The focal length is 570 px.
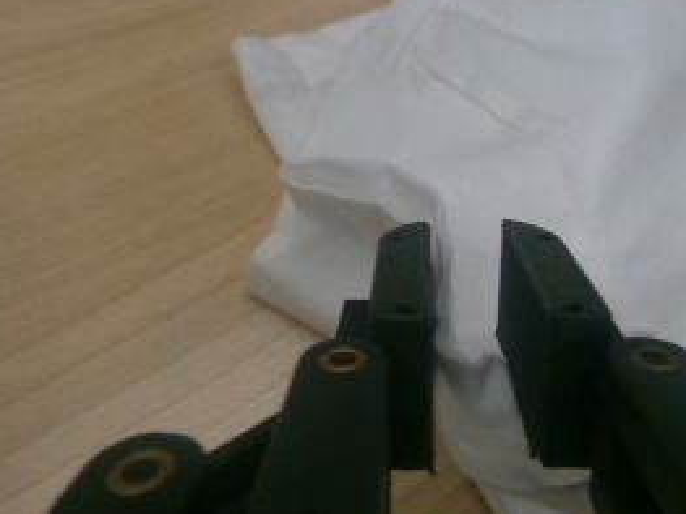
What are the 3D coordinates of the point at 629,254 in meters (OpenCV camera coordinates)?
(0.070, -0.001, 0.131)

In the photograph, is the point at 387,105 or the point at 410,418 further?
the point at 387,105

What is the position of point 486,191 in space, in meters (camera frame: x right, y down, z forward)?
(0.037, -0.017, 0.143)

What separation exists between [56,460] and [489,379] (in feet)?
0.312

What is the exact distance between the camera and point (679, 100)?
0.159 meters

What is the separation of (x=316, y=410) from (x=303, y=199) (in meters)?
0.087

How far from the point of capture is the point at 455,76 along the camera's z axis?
6.49 inches

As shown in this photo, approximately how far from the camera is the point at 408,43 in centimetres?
17.2

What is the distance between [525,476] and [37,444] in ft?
0.342

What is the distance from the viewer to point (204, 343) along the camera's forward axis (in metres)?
0.141

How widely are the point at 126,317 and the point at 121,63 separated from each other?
8.0 centimetres

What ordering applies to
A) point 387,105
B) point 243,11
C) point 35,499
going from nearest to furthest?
point 35,499 → point 387,105 → point 243,11

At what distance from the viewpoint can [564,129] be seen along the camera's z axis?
0.505ft

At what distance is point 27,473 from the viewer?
0.131 metres

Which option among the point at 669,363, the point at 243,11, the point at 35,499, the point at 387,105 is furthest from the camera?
the point at 243,11

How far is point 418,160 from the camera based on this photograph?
152mm

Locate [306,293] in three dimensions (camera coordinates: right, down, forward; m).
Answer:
(-0.008, 0.008, 0.128)

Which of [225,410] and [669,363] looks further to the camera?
[225,410]

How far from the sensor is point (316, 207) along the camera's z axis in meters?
0.142

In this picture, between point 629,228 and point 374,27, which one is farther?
point 374,27

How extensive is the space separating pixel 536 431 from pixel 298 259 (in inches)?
2.79

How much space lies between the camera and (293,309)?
0.133 metres
